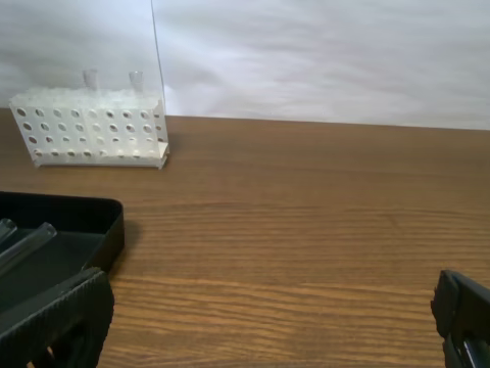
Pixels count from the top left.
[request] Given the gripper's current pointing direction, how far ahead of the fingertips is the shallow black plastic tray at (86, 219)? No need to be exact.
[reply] The shallow black plastic tray at (86, 219) is 8 inches ahead.
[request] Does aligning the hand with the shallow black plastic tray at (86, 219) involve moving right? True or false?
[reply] false
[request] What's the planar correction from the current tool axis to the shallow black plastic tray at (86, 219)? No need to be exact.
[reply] To center the shallow black plastic tray at (86, 219) on the tool axis, the gripper moves 8 inches left and 5 inches down.
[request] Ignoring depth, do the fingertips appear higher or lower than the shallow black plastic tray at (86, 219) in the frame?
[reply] The fingertips are lower in the frame.
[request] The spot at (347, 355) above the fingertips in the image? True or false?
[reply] False.
